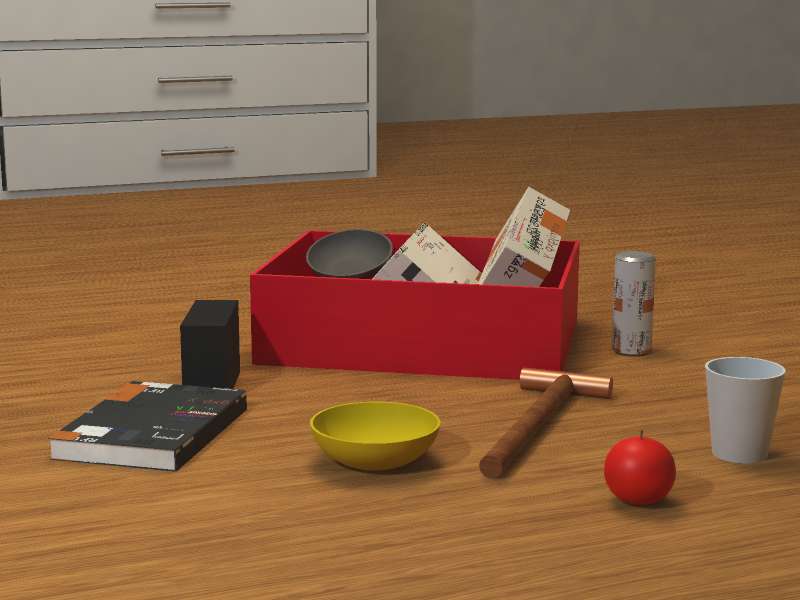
camera distance the can near (633, 303) minus the cup near (742, 406) (meters): 0.4
the spot at pixel (726, 419) z-depth (meters): 1.5
estimated depth of the bowl near (350, 254) (meters): 2.1
foreground pick, the spot at pixel (616, 312) vs the spot at pixel (368, 421): spot at pixel (368, 421)
3D distance between the bowl near (350, 254) and the cup near (742, 406) (meters): 0.7
